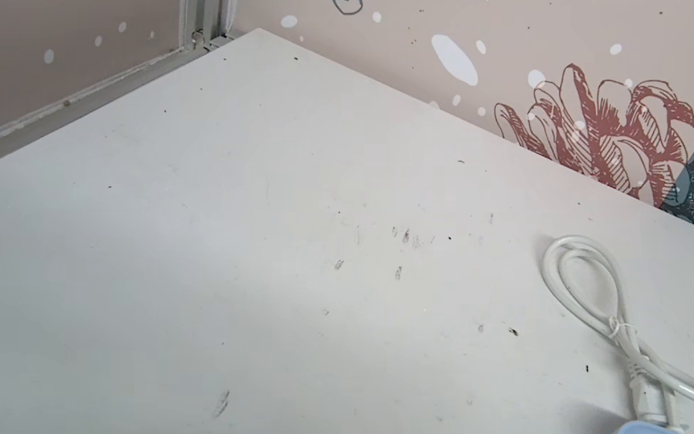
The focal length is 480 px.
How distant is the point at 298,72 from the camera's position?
49.8cm

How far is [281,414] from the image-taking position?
0.241m

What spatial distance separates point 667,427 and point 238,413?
25.1 centimetres

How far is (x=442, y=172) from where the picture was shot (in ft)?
1.410

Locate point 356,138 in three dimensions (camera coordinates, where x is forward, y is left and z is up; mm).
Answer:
(434, -12, 66)

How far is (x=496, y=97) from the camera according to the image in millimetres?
518

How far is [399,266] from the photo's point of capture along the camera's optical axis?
329 mm

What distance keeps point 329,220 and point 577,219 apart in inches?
9.54

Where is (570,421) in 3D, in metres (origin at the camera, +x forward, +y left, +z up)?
(0.268, -0.131, -0.111)

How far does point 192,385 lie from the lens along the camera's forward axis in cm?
24.3

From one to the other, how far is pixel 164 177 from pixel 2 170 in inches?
3.23

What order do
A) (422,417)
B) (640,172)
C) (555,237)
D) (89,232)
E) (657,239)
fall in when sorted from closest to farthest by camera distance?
(422,417), (89,232), (555,237), (657,239), (640,172)

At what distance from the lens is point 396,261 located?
1.093ft

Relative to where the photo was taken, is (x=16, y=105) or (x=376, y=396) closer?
(x=376, y=396)

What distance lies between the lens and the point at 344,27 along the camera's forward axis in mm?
538

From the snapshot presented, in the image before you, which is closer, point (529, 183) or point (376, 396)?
point (376, 396)

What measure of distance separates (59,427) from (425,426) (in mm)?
158

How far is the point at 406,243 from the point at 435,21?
26.8 cm

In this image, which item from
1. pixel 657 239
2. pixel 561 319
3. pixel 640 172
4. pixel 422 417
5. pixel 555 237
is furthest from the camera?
pixel 640 172

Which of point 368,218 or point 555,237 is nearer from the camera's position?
point 368,218

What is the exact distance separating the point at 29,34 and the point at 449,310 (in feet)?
1.196

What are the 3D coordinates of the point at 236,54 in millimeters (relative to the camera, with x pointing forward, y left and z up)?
(492, 102, 148)

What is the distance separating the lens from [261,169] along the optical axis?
37.1 cm
